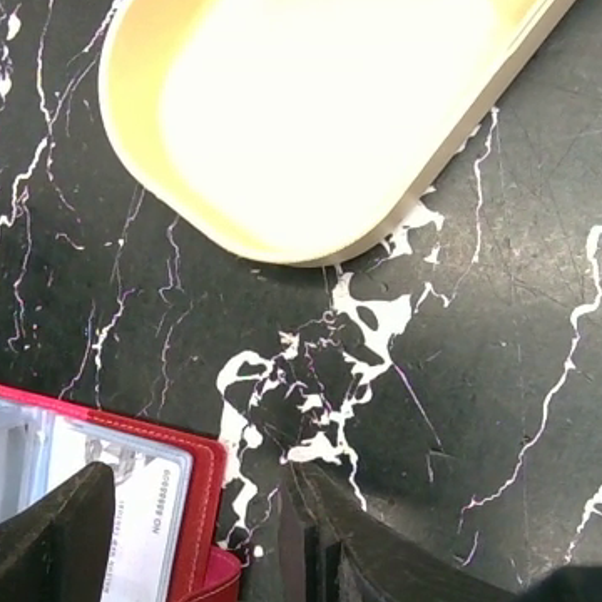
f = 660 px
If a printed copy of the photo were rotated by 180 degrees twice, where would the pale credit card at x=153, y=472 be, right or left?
left
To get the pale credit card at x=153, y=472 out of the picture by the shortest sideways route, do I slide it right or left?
left
